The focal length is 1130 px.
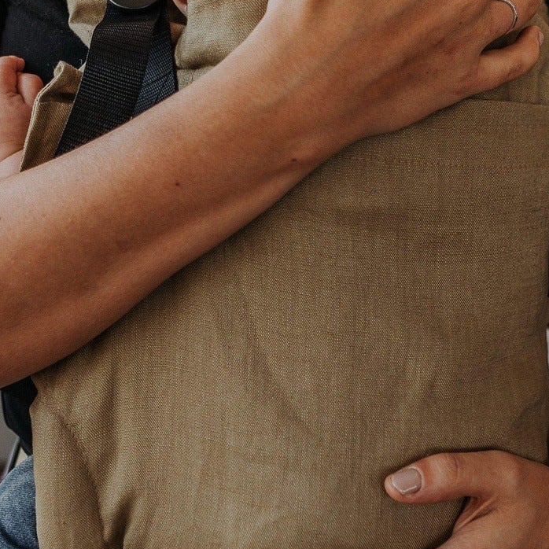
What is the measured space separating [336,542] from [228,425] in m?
0.09

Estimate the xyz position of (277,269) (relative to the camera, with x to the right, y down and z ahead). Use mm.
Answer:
(1, -3, 616)

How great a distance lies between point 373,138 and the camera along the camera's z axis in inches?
24.6

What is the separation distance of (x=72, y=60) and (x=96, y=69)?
10cm

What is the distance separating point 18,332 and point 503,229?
0.92 feet

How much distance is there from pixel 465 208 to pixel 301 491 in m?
0.18

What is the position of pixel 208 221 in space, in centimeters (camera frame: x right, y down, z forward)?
(-3, -3, 59)

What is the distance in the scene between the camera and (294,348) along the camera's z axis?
618mm

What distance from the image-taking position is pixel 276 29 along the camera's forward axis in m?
0.58

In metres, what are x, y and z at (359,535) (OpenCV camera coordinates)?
(0.05, 0.15, 0.64)

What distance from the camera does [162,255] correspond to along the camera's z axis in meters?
0.59

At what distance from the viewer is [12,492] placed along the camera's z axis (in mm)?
698

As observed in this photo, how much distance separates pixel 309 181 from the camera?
2.04ft

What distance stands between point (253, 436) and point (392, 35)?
226 millimetres

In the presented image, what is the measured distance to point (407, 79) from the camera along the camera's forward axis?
0.61 m

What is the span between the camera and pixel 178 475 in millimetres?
627

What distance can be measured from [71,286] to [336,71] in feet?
0.58

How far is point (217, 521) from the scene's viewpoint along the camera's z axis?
626 millimetres
